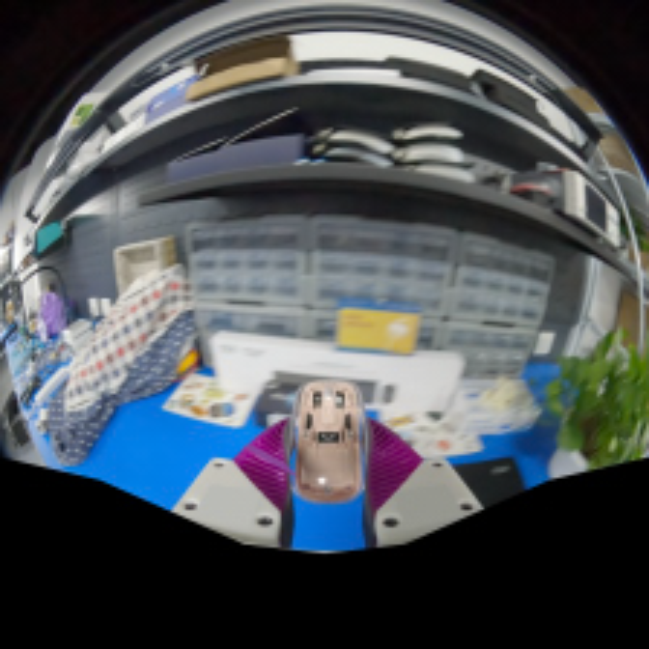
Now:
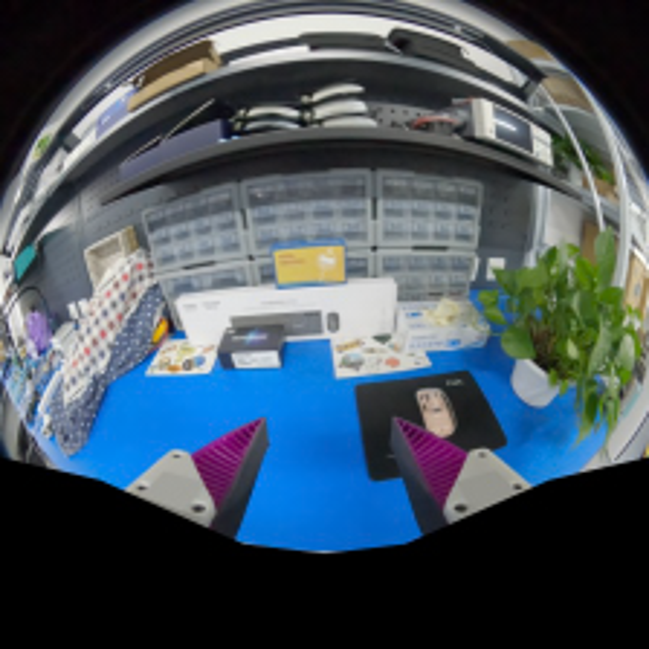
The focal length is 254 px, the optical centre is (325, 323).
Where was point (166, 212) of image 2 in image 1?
[216, 233]
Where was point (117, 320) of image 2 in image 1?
[139, 340]
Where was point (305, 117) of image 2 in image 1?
[396, 156]
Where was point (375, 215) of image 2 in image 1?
[452, 283]
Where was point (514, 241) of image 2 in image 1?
[564, 315]
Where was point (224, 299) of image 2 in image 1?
[270, 350]
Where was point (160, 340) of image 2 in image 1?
[185, 372]
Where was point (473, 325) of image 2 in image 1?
[527, 410]
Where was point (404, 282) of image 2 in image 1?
[465, 357]
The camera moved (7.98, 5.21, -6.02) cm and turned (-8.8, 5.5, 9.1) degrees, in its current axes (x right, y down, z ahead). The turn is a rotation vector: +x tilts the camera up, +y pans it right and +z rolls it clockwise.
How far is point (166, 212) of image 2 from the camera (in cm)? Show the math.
Match in image 1: (216, 233)
Lens distortion: too large to triangulate
Depth by eye ≈ 49.2 cm
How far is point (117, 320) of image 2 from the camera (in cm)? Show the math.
Match in image 1: (139, 340)
Lens distortion: too large to triangulate
Depth by eye ≈ 51.1 cm
